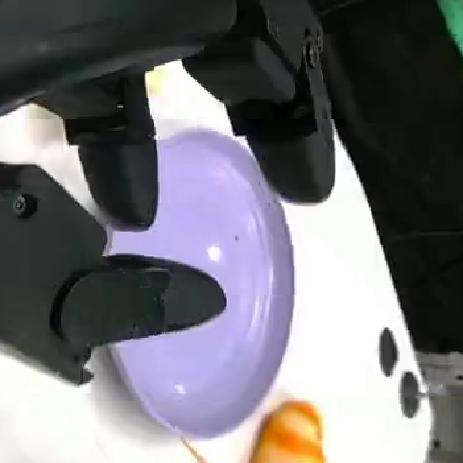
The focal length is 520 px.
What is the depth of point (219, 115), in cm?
41.1
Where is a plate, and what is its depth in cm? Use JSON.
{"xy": [232, 280], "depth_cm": 38.6}
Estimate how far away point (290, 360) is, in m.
0.437
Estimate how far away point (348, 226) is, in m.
0.582
